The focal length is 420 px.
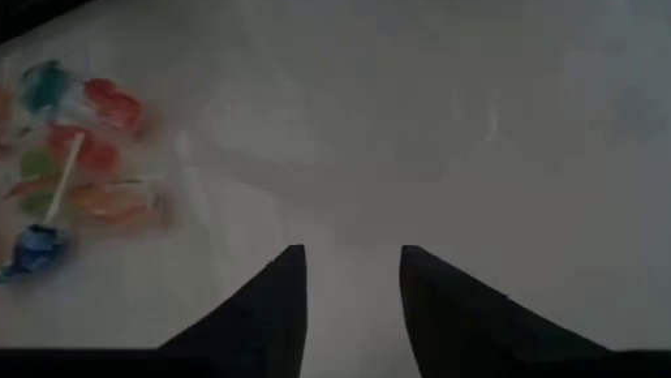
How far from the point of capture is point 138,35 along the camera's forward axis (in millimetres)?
292

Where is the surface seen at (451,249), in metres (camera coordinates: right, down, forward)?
(0.054, 0.028, 0.201)

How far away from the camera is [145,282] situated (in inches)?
8.59

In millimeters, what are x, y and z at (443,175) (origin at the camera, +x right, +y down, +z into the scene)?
(54, -7, 216)

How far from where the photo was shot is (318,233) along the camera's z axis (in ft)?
0.702

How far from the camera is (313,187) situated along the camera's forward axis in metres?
0.225

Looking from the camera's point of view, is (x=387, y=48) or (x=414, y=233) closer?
(x=414, y=233)

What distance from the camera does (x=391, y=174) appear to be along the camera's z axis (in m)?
0.221

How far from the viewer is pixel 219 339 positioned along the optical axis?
0.059 metres

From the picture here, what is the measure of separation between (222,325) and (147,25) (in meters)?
0.293

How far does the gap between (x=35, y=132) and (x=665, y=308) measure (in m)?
0.344

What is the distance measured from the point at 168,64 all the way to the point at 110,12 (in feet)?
0.266

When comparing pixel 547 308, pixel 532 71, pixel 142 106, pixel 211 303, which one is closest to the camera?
pixel 547 308

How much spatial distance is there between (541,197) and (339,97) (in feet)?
0.387

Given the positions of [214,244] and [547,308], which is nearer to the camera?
[547,308]

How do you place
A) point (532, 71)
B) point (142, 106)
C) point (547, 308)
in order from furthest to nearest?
point (142, 106)
point (532, 71)
point (547, 308)

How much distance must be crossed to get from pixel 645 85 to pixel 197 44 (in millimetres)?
259

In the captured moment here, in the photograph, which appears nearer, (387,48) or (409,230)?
(409,230)

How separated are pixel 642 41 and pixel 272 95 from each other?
0.201 m

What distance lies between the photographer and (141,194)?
0.232m

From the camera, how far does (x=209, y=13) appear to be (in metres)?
0.289

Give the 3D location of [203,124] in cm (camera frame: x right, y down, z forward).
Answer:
(-8.0, -3.9, 25.3)

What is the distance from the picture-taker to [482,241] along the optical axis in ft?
0.656
